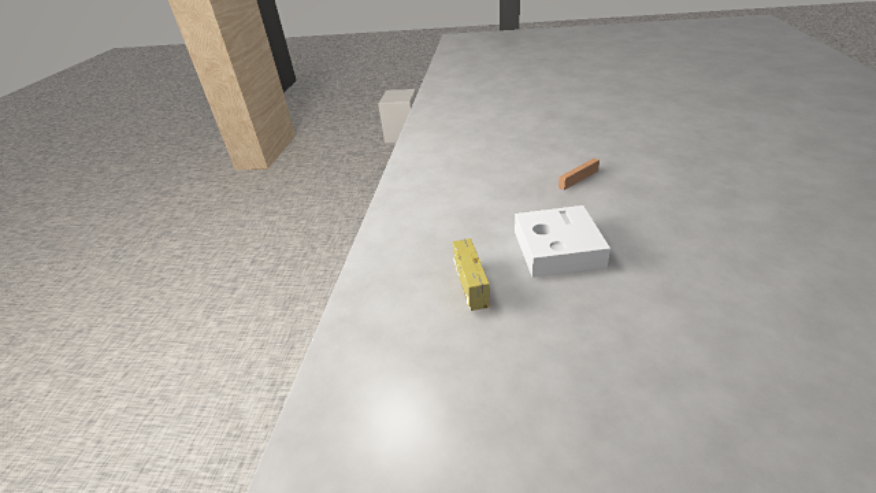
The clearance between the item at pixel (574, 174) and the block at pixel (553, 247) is 0.10 m.
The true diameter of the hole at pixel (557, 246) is 0.02 m.
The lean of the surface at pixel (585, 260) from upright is 0°.
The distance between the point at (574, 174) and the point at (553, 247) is 0.21 m.
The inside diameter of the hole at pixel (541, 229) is 0.03 m.
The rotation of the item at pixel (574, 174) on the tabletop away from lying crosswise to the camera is 38°.
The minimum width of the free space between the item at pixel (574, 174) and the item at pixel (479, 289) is 0.23 m.
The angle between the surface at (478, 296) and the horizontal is 90°.
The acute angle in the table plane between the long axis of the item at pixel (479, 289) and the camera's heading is 7°.
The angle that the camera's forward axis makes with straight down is 52°.
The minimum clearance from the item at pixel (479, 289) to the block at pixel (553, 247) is 0.07 m.
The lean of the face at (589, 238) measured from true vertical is 90°.
